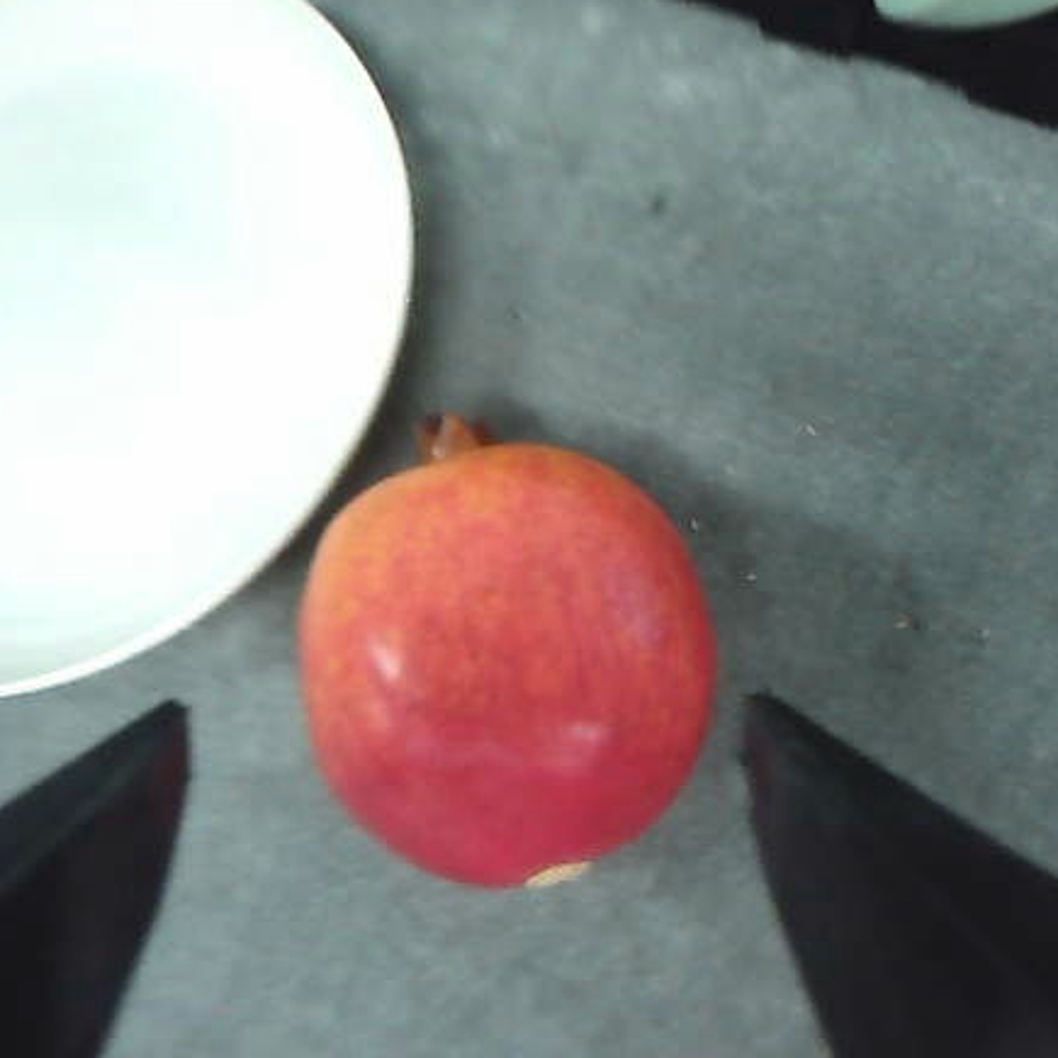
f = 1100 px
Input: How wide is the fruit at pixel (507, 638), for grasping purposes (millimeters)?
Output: 71
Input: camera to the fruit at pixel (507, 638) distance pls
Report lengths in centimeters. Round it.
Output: 17
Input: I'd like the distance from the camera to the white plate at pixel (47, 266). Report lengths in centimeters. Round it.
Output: 29
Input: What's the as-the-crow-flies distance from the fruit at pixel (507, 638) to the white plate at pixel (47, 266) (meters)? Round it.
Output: 0.19
